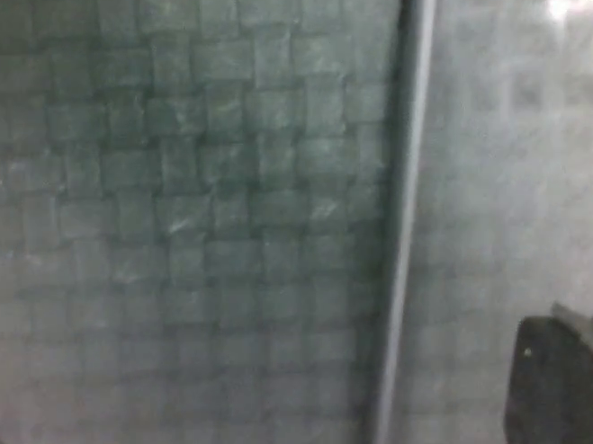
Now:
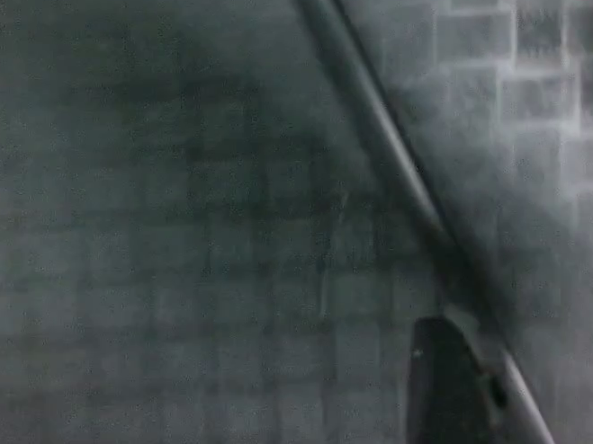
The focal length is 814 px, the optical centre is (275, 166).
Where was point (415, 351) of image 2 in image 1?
on the gripper
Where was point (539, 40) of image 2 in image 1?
out of view
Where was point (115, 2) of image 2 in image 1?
out of view
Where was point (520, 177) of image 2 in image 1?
out of view
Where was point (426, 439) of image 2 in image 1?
on the gripper
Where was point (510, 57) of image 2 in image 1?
out of view
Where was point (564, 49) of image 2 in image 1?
out of view
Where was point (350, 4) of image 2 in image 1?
out of view
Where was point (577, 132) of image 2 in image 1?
out of view
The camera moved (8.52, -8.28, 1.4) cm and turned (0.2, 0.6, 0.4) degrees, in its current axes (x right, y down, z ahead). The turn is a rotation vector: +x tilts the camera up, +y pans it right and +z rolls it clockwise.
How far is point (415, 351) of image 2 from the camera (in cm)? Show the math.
Same point in image 1: it moves with the camera, so can't triangulate
Depth ~ 10.2 cm
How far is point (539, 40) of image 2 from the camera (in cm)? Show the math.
Same point in image 1: out of view, so can't triangulate
Depth ~ 13.8 cm
